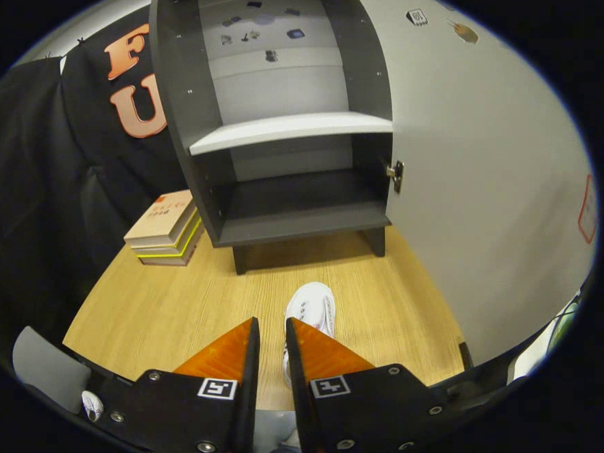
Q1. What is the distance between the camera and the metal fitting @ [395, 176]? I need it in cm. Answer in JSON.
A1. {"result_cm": 32.6}

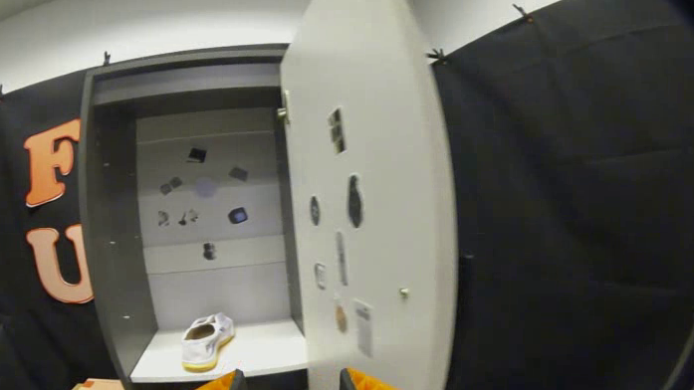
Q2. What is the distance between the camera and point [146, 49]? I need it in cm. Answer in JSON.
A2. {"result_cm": 93.1}

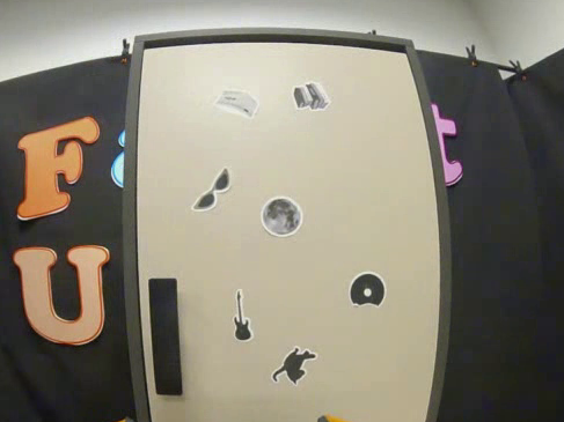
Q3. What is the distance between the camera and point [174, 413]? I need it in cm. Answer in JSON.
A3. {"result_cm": 35.4}

